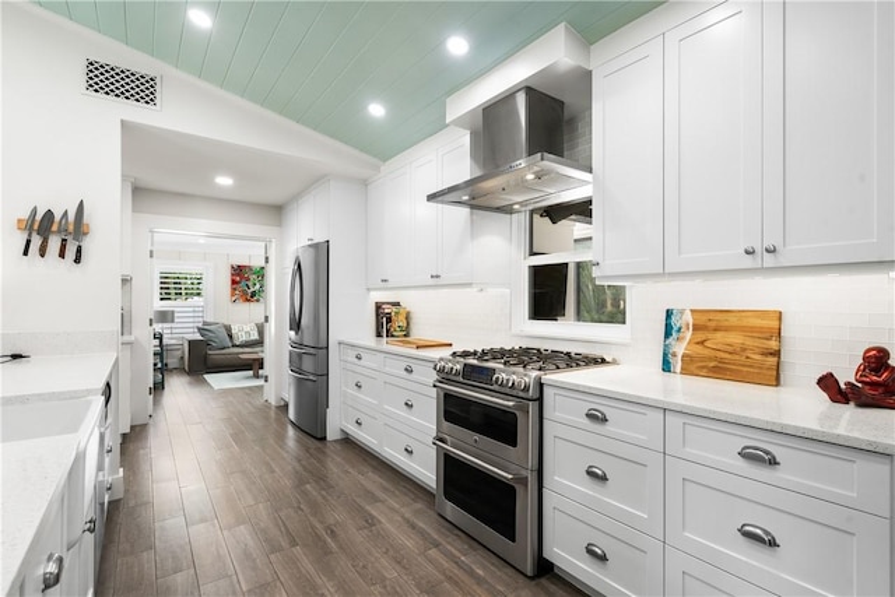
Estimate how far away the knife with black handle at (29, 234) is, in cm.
254.7
